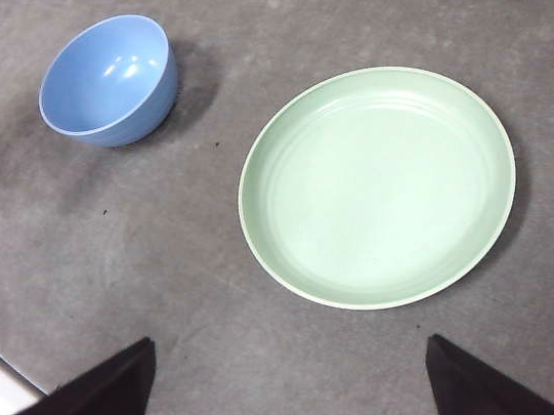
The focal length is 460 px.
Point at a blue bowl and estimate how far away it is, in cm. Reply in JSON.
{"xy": [110, 81], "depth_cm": 48.3}
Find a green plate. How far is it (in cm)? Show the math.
Location: (377, 185)
Edge pixels: (239, 188), (515, 188)
Size in pixels = 515 - 239 = 276 px
True size ~ 19.8 cm
Distance from the camera = focal length * true size / size in pixels = 460 * 19.8 / 276 = 33.0 cm
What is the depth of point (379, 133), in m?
0.373
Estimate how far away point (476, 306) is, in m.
0.308
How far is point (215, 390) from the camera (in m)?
0.336
